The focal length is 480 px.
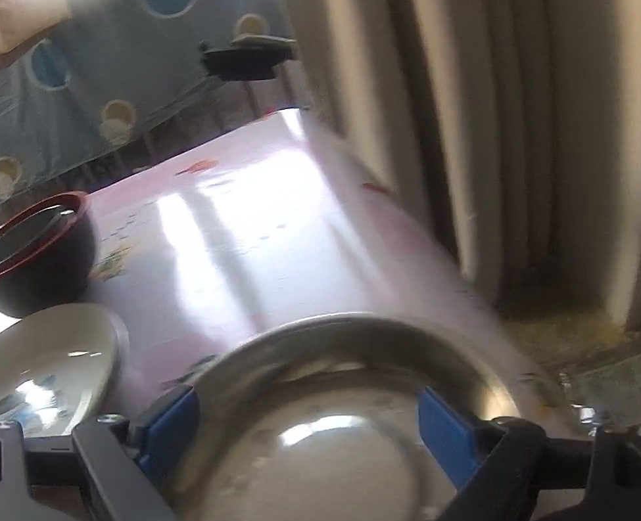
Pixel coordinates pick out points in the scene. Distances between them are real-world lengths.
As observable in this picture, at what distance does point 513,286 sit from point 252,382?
879 millimetres

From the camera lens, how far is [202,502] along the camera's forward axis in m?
0.244

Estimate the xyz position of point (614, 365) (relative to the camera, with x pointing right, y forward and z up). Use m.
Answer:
(0.543, 0.781, -0.188)

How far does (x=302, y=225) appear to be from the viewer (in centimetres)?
46.0

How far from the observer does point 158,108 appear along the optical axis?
1.806 m

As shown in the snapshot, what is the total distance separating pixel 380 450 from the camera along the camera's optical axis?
250 millimetres

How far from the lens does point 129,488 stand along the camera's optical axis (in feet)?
0.216

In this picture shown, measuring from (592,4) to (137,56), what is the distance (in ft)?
5.210

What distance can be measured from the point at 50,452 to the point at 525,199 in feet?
3.170

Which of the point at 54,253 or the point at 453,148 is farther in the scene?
the point at 453,148

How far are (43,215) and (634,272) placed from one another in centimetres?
91.0

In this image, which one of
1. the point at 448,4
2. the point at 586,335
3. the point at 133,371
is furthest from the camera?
the point at 586,335

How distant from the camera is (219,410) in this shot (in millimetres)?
269

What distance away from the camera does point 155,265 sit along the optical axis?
47.1 cm

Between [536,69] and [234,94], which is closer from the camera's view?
[536,69]

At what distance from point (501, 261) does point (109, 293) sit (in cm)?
78.8

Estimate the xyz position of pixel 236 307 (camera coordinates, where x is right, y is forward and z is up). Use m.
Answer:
(-0.066, 0.385, -0.037)

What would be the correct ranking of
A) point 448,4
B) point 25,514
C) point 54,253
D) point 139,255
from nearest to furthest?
point 25,514 → point 54,253 → point 139,255 → point 448,4

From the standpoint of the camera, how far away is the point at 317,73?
2.796ft

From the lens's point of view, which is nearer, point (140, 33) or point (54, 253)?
point (54, 253)

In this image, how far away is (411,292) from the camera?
34.9 centimetres

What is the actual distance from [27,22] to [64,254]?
1316 mm

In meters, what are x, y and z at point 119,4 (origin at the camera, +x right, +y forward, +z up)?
(-0.738, 1.557, 0.962)
